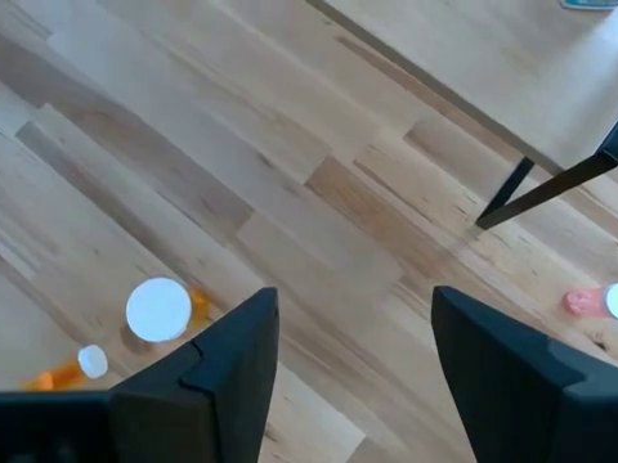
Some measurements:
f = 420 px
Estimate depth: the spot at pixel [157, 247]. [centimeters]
Somewhere near 37.2 cm.
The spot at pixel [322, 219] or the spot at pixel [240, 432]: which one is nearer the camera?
Closer: the spot at pixel [240, 432]
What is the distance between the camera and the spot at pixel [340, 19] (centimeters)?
The camera is 24.8 cm from the spot at pixel [340, 19].
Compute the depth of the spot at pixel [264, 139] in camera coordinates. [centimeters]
Maybe 38.5 cm.
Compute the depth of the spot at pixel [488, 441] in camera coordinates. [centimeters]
7.8 cm, roughly.
